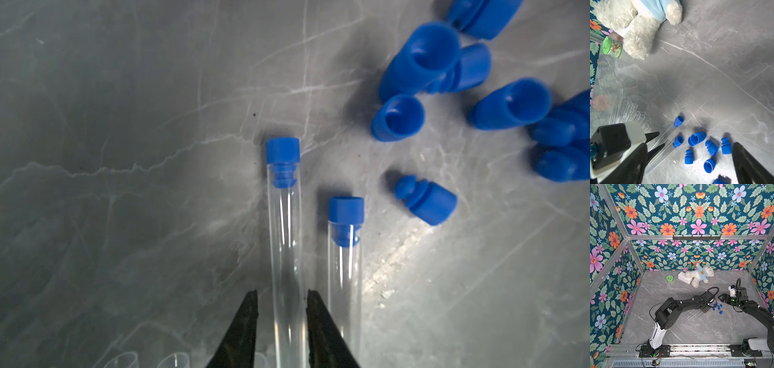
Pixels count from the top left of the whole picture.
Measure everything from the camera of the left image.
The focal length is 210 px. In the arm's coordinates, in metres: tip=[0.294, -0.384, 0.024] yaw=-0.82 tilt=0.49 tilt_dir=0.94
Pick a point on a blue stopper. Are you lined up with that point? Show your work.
Blue stopper: pixel (283, 151)
Spot straight below the gripper: (290, 290)
Error right in the picture ≈ -0.002 m
Error up in the picture ≈ 0.064 m
Picture right, in the arm's axes = (cos(yaw), sin(yaw)) = (cos(-0.82), sin(-0.82)) = (0.682, -0.731)
Picture up, in the arm's axes = (-sin(yaw), cos(yaw)) = (0.731, 0.682)
Move = error right × picture right + error up × picture up = -0.002 × (0.682, -0.731) + 0.064 × (0.731, 0.682) = (0.045, 0.045) m
Target = tip + move = (0.294, -0.384) + (0.045, 0.045) = (0.339, -0.339) m
Length of the move = √(0.045² + 0.045²) = 0.064 m
Lined up (within 0.02 m)? 0.064 ≥ 0.02, so no
